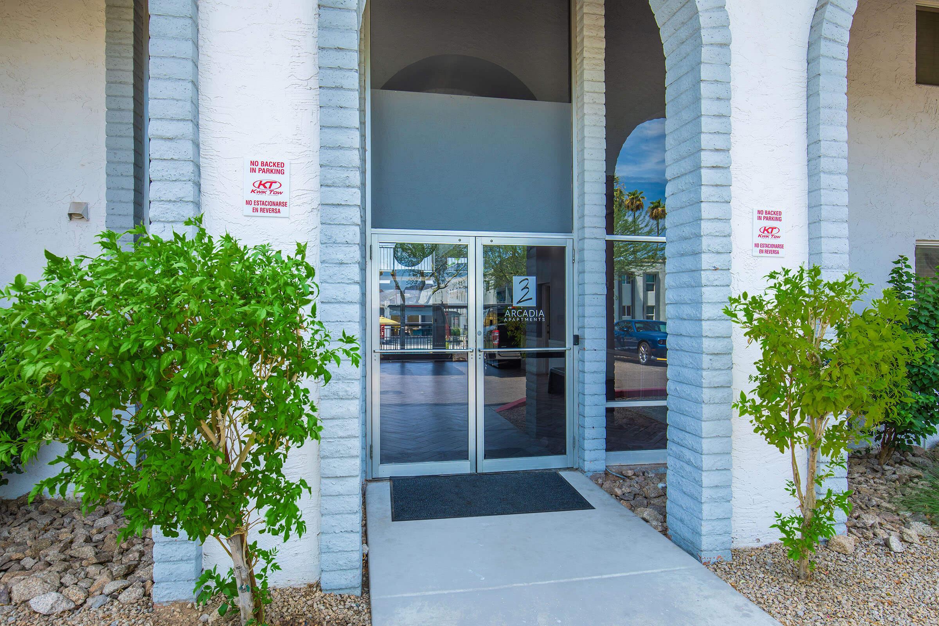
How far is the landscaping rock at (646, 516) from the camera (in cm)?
426.6
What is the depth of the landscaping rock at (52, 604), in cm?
305.3
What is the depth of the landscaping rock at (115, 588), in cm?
322.7
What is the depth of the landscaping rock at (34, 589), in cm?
318.2
